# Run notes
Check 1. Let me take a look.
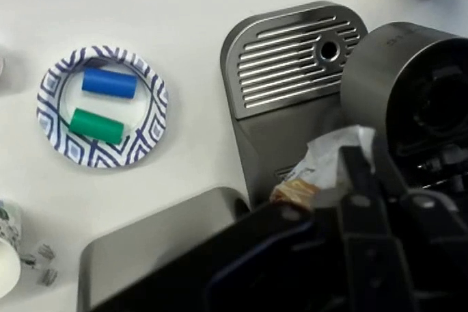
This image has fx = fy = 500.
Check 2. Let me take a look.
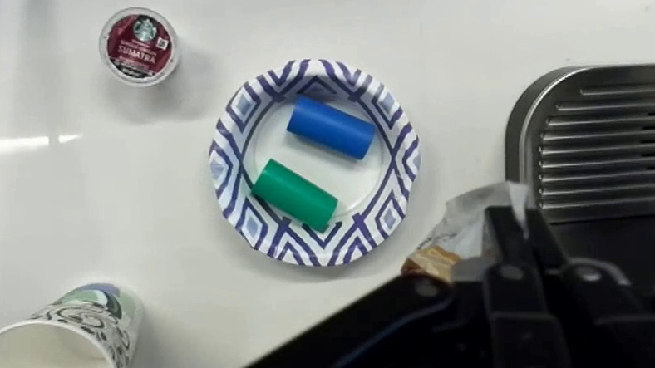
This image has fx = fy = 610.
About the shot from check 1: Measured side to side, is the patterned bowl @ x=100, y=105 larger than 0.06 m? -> yes
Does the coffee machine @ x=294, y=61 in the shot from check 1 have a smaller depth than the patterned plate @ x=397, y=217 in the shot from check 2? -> no
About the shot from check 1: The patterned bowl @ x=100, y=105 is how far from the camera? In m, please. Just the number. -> 0.627
